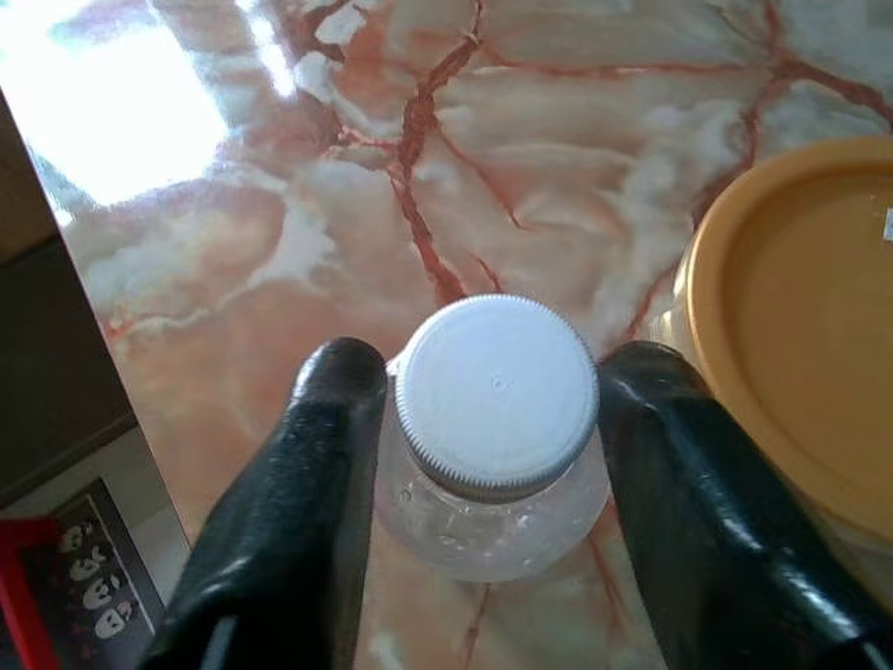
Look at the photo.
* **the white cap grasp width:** 3 centimetres
